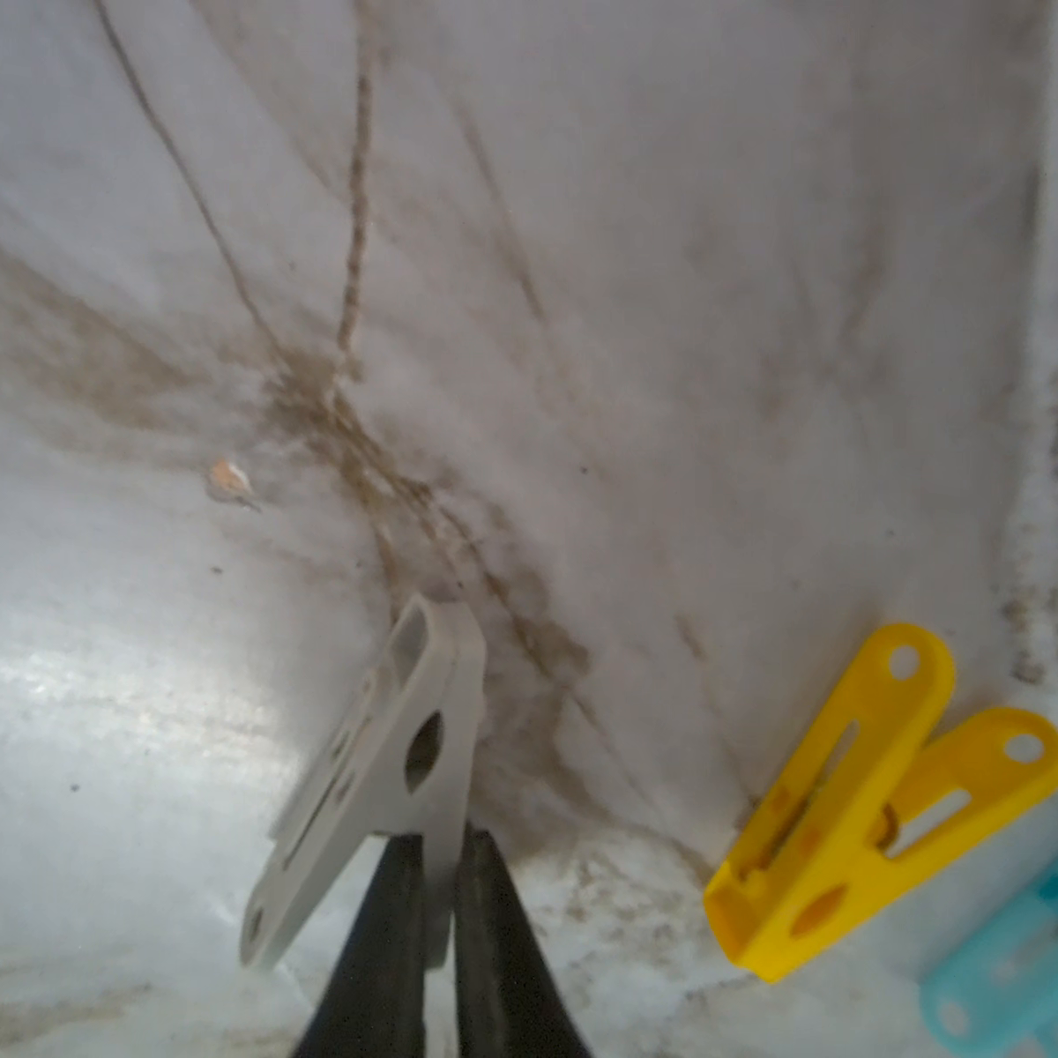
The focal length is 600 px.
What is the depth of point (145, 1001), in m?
0.105
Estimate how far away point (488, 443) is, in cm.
7.6
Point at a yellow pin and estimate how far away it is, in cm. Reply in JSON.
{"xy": [869, 813], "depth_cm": 8.3}
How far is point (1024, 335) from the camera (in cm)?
7.5
